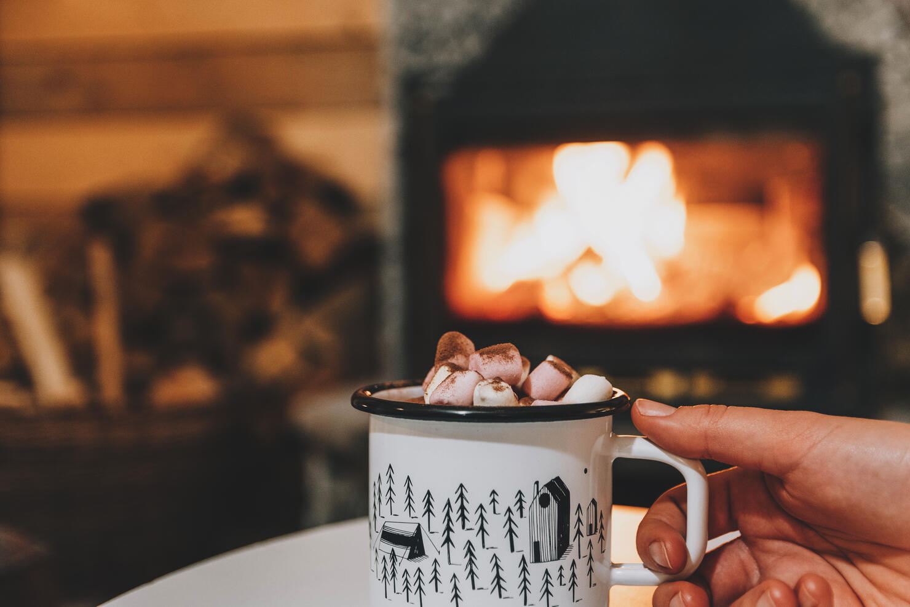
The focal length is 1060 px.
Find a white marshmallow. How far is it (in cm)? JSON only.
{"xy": [589, 390], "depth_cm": 33.2}
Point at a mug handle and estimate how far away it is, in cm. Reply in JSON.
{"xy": [693, 508], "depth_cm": 34.2}
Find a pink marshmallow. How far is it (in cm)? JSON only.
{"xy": [498, 363], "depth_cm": 34.3}
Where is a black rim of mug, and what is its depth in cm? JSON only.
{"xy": [479, 412], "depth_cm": 31.0}
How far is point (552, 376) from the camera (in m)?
0.343
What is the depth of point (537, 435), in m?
0.317
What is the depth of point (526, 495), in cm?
31.7
